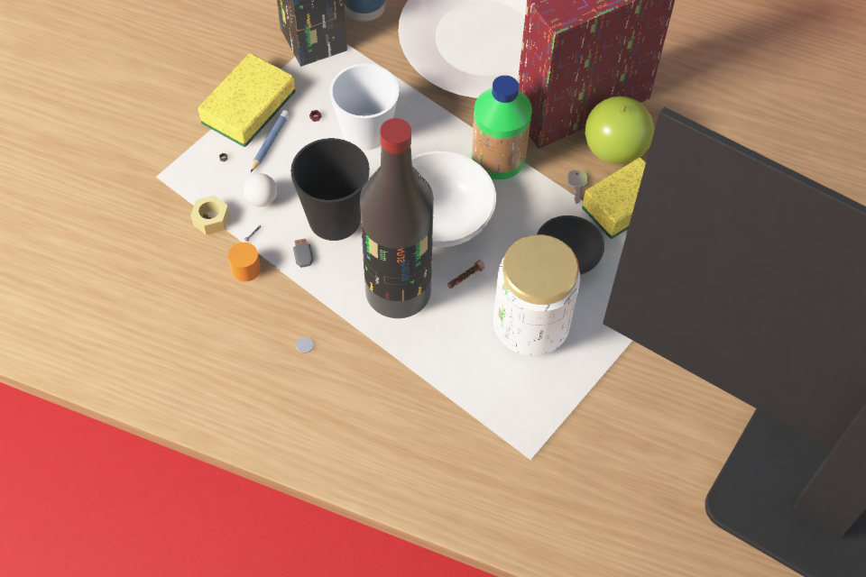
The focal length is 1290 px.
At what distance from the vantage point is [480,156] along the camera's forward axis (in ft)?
5.065

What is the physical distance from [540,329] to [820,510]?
0.341 meters

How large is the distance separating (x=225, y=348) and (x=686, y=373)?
0.517 m

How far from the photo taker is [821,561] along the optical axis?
4.344 feet

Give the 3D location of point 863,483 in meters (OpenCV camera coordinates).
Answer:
(0.410, 0.186, 1.229)

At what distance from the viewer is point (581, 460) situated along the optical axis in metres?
1.387

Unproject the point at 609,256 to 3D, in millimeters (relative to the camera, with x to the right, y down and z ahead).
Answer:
(207, -38, 1515)

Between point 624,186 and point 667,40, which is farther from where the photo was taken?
point 667,40

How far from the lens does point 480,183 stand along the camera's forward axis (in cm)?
153.5

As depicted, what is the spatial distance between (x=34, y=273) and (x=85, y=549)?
2.153ft

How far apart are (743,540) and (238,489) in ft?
3.111

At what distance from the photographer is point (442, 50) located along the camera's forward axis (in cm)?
166.6

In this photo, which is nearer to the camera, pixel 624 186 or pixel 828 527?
pixel 828 527

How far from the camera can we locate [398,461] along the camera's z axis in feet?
4.538

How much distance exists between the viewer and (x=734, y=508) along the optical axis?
1351mm

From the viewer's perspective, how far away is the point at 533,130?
158.3cm

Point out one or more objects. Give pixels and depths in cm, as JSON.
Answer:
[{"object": "bottle", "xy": [397, 228], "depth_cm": 130.7}, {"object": "ball", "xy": [260, 189], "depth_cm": 151.1}]
